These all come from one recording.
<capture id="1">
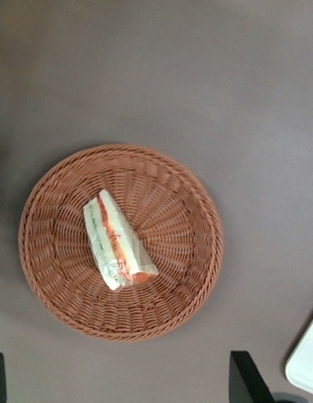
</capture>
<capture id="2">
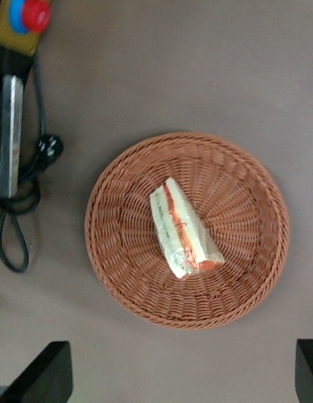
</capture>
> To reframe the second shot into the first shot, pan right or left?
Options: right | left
right
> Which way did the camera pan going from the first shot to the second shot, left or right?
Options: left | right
left
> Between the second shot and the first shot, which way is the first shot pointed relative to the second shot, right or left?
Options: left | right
right
